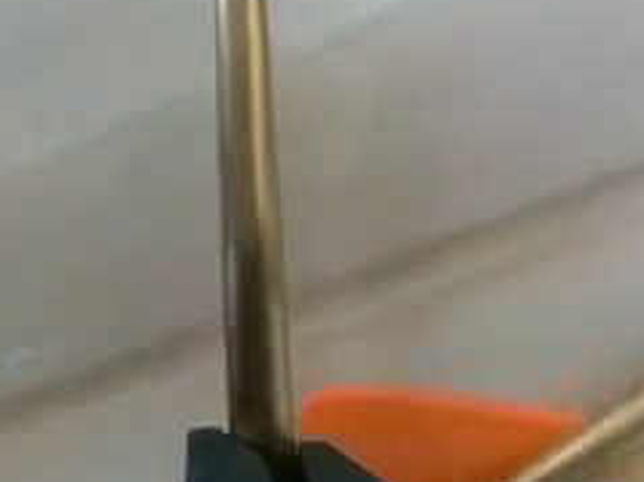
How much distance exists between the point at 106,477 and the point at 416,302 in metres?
0.051

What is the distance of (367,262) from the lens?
12.2 centimetres

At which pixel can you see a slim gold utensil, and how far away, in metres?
(246, 130), 0.118 metres

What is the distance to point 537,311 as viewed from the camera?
12.5cm

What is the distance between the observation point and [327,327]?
123mm

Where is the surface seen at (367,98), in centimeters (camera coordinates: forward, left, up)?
(11.9, -0.5, 1.9)

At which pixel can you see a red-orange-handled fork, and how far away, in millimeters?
(416, 429), 123 millimeters

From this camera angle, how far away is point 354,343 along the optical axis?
4.86 inches

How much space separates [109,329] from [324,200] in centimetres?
3.5

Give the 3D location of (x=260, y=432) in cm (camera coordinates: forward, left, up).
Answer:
(11.6, 0.9, -2.6)

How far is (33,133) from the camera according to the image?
0.380ft

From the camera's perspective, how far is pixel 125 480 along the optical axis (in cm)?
12.3

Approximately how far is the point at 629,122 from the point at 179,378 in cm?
6.9

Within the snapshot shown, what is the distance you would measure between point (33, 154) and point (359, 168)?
44 mm

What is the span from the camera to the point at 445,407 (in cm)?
12.3

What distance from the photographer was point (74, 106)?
4.55 inches
